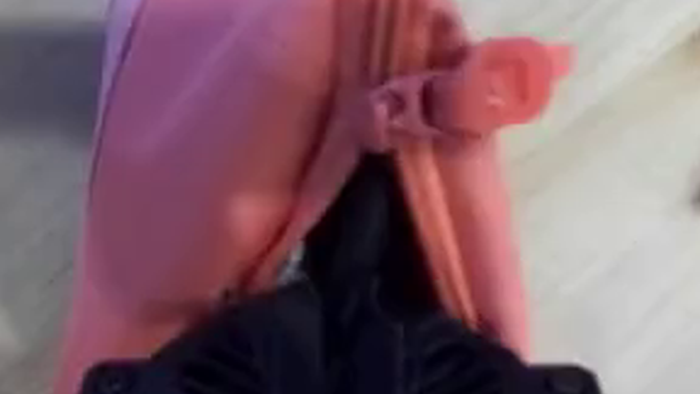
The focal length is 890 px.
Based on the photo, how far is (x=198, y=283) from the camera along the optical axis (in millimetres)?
202

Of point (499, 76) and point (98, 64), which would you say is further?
point (98, 64)

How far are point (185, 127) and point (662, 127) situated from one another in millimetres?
160

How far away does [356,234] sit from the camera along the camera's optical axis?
0.181 metres

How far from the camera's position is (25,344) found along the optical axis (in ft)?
0.811

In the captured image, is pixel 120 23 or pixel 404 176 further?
pixel 120 23

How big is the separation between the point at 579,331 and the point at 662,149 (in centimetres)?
6.4

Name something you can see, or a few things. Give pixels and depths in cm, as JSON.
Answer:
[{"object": "pouch", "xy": [253, 122], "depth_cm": 19.0}]

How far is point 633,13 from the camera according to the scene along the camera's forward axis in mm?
276

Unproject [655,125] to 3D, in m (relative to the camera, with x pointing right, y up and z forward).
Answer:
(0.096, 0.022, 0.284)

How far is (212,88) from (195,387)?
7.2 centimetres

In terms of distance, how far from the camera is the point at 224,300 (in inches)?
7.80

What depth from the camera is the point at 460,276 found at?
0.180 m

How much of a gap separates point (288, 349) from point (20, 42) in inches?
4.79

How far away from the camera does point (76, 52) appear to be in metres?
0.238

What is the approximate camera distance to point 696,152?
290 millimetres

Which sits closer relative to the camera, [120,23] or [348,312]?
[348,312]

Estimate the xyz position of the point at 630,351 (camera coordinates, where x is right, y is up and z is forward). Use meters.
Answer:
(0.094, -0.052, 0.297)
